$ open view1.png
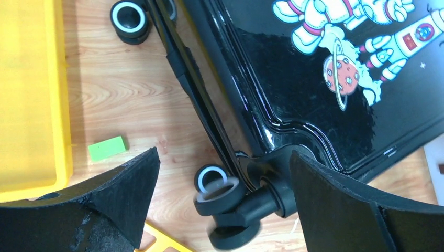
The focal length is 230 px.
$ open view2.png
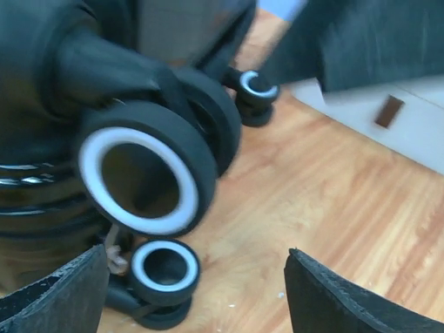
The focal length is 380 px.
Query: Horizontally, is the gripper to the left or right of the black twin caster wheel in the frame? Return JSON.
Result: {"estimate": "right"}
